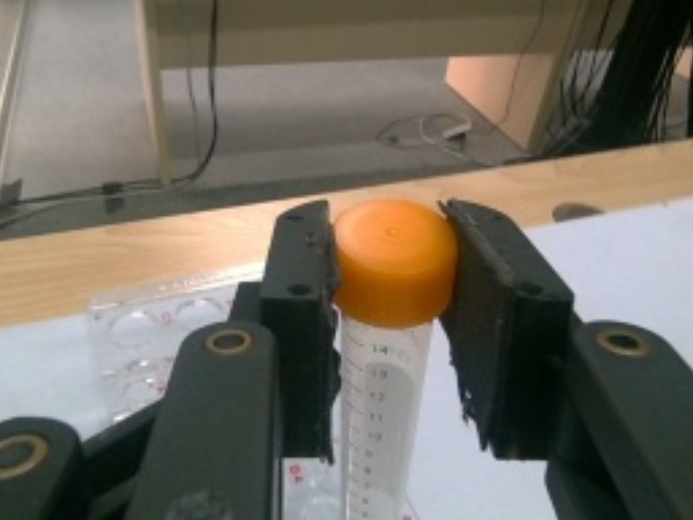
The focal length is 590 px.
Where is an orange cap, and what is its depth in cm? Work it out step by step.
Pixel: (396, 261)
Edges: (339, 264), (456, 264)
Apparent size = 456 - 339 = 117 px
Real size ≈ 1.8 cm
Depth = focal length · real size / apparent size = 590 · 1.8 / 117 = 9.1 cm
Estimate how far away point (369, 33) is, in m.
1.488
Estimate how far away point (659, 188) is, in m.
0.485
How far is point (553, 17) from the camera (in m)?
1.592
